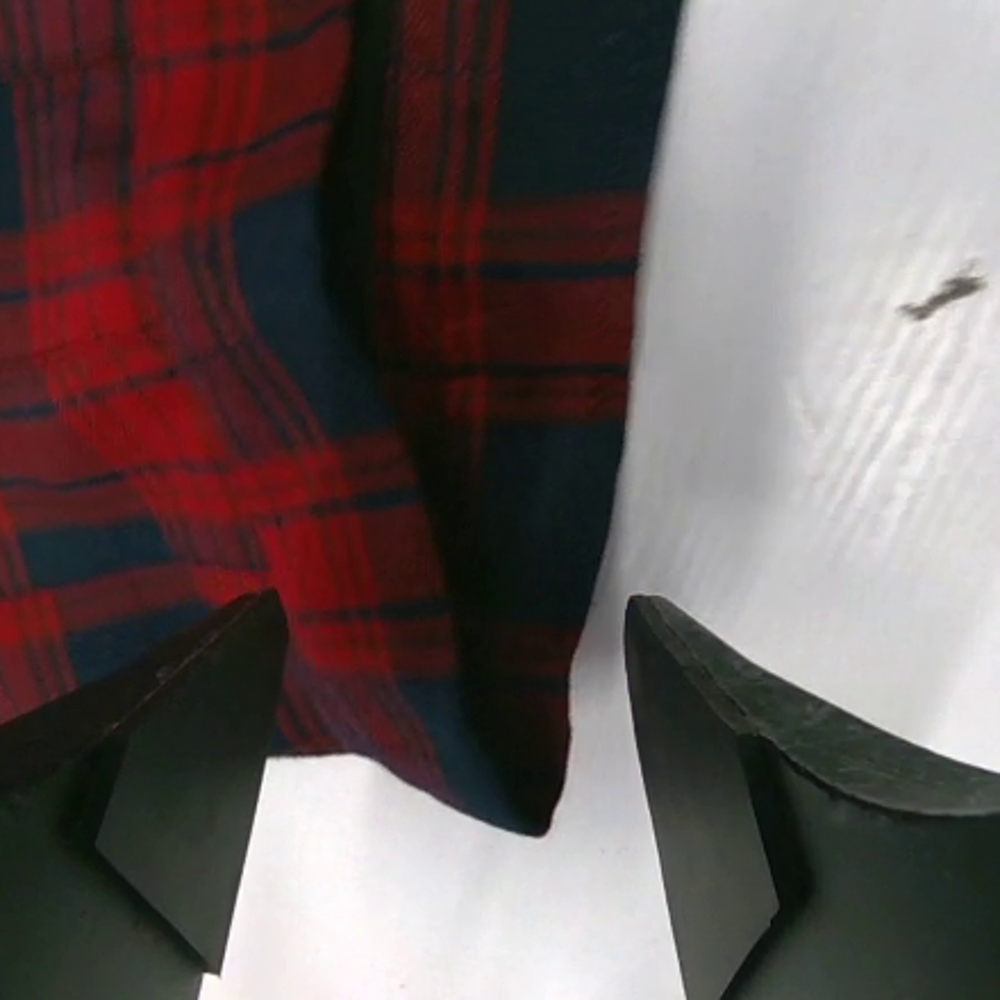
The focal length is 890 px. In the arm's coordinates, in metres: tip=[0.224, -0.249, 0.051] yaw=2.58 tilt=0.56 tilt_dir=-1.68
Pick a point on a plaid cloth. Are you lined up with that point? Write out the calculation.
Plaid cloth: at (73, 403)
Going straight down, the gripper lands at: (497, 537)
Gap right in the image ≈ -0.086 m
Gap up in the image ≈ 0.025 m
Image right, in the arm's axes = (cos(yaw), sin(yaw)) = (cos(2.58), sin(2.58)) = (-0.846, 0.533)
Image up, in the arm's axes = (-sin(yaw), cos(yaw)) = (-0.533, -0.846)
Move = gap right × image right + gap up × image up = -0.086 × (-0.846, 0.533) + 0.025 × (-0.533, -0.846) = (0.059, -0.067) m
New position = tip + move = (0.224, -0.249) + (0.059, -0.067) = (0.283, -0.316) m
Length of the move = √(0.059² + (-0.067)²) = 0.089 m
Lined up (within 0.02 m)? 0.089 ≥ 0.02, so no
